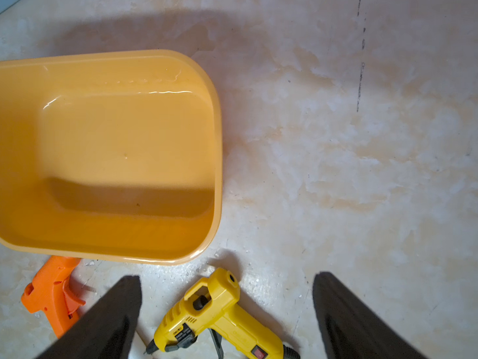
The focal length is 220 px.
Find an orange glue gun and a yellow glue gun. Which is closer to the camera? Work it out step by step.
Orange glue gun: pixel (48, 295), depth ≈ 27.0 cm
Yellow glue gun: pixel (207, 307), depth ≈ 23.0 cm
Depths: 23.0 < 27.0
Answer: yellow glue gun
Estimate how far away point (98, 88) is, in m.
0.247
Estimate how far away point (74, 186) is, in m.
0.272
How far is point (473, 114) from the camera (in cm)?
19.9
